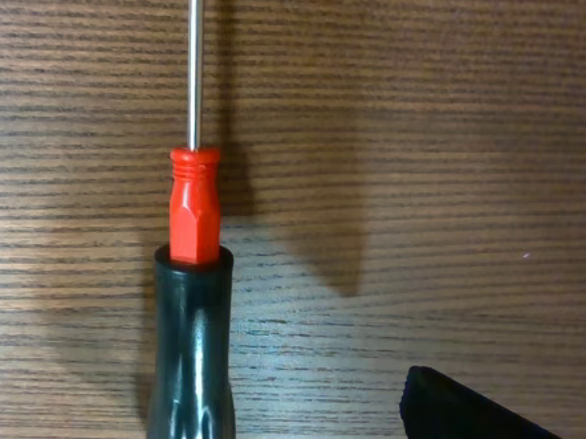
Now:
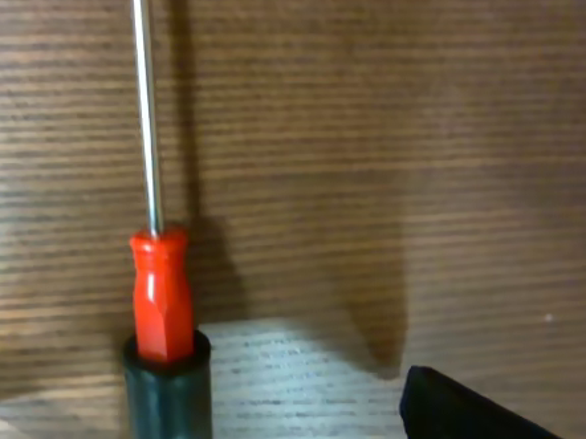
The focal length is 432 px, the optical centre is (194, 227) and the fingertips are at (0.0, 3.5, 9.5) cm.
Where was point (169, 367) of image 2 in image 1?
[198, 269]
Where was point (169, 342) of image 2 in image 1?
[199, 247]
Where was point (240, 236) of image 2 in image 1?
[263, 162]
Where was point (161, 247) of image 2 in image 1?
[198, 157]
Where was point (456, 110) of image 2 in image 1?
[461, 57]
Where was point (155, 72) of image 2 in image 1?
[204, 1]
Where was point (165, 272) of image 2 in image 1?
[200, 181]
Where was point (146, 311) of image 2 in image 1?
[181, 216]
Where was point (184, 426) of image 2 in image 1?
[207, 324]
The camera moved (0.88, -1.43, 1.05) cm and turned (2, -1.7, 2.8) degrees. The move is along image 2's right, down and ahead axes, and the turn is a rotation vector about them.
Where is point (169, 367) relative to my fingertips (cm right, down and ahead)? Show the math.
Match in image 1: (198, 269)
Lens distortion: small
With the camera's turn undone = (198, 269) rotated by (-2, 1.7, -2.8) degrees = (213, 284)
Parallax in y = 284 - 367 = -83 px
Pixels from centre = 284 - 227 = 57 px
Depth = (focal length * move down - pixels from centre * move ahead) / parallax = (432 * (-1.43) - 57 * 1.05) / (-83) = (-617.76 - 59.85) / (-83) = -677.61 / (-83) = 8.2 cm
Right of the camera = (x - centre x) * depth / focal length = (169 - 194) * 8.2 / 432 = -0.5 cm
Down from the camera = (y - centre y) * depth / focal length = (367 - 227) * 8.2 / 432 = 2.7 cm
Offset = (right, down, depth) - fingertips = (-0.5, 2.7, 8.2) - (0.0, 3.5, 9.5) = (-0.5, -0.8, -1.3) cm
Between the fingers? maybe
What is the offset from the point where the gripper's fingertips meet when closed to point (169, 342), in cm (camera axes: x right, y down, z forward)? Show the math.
Match in image 1: (199, 247)
Lens distortion: small
With the camera's turn undone = (199, 247) rotated by (-2, 1.7, -2.8) degrees = (213, 262)
Parallax in y = 262 - 342 = -80 px
Pixels from centre = 262 - 227 = 35 px
Depth = (focal length * move down - pixels from centre * move ahead) / parallax = (432 * (-1.43) - 35 * 1.05) / (-80) = (-617.76 - 36.75) / (-80) = -654.51 / (-80) = 8.2 cm
Right of the camera = (x - centre x) * depth / focal length = (169 - 194) * 8.2 / 432 = -0.5 cm
Down from the camera = (y - centre y) * depth / focal length = (342 - 227) * 8.2 / 432 = 2.2 cm
Offset = (right, down, depth) - fingertips = (-0.5, 2.2, 8.2) - (0.0, 3.5, 9.5) = (-0.5, -1.3, -1.3) cm
Between the fingers? maybe
